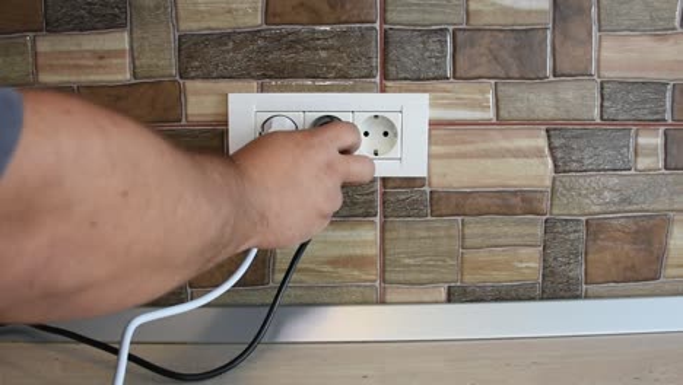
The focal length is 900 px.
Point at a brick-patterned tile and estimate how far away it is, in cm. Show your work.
Pixel: (625, 248)
Opposite edges: (585, 261), (666, 235)
Apparent size = √((666 − 585)² + (261 − 235)²) = 85 px
True size ≈ 8.0 cm
Depth = focal length × true size ÷ apparent size = 900 × 8.0 ÷ 85 = 84.7 cm
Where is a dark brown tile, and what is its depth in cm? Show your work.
Pixel: (280, 54)
Opposite edges: (180, 56), (375, 51)
Apparent size = √((375 − 180)² + (56 − 51)²) = 195 px
True size ≈ 18.0 cm
Depth = focal length × true size ÷ apparent size = 900 × 18.0 ÷ 195 = 83.1 cm
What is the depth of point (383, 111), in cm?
82.2
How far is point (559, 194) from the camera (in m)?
0.84
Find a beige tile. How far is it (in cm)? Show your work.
Pixel: (296, 296)
Opposite edges: (191, 298), (375, 295)
Apparent size = √((375 − 191)² + (298 − 295)²) = 184 px
True size ≈ 17.4 cm
Depth = focal length × true size ÷ apparent size = 900 × 17.4 ÷ 184 = 85.1 cm
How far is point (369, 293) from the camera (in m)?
0.85
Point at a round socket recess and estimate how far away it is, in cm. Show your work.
Pixel: (378, 136)
Opposite edges: (377, 115), (378, 155)
Apparent size = √((378 − 377)² + (155 − 115)²) = 40 px
True size ≈ 3.6 cm
Depth = focal length × true size ÷ apparent size = 900 × 3.6 ÷ 40 = 81.0 cm
